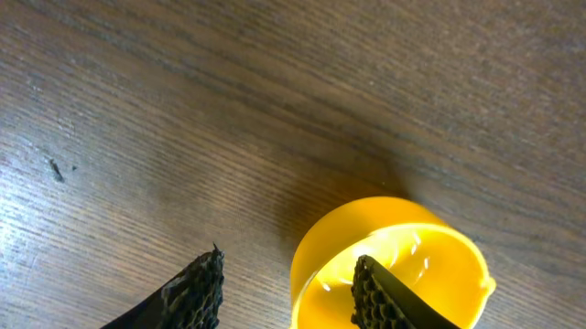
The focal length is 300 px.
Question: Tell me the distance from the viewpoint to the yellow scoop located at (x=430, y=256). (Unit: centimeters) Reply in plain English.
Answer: About 10.8 centimetres from the camera.

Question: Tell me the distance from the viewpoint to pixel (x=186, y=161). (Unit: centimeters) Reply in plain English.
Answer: About 11.3 centimetres from the camera.

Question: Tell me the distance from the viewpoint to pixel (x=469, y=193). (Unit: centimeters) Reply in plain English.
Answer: About 12.5 centimetres from the camera.

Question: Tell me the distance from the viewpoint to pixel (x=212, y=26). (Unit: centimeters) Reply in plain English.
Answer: About 10.5 centimetres from the camera.

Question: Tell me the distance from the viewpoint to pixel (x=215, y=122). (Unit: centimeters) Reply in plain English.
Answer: About 11.2 centimetres from the camera.

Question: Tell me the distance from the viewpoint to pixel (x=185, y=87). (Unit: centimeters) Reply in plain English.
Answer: About 10.9 centimetres from the camera.

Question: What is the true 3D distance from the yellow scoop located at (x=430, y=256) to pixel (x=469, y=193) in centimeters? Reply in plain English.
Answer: Approximately 3.7 centimetres.

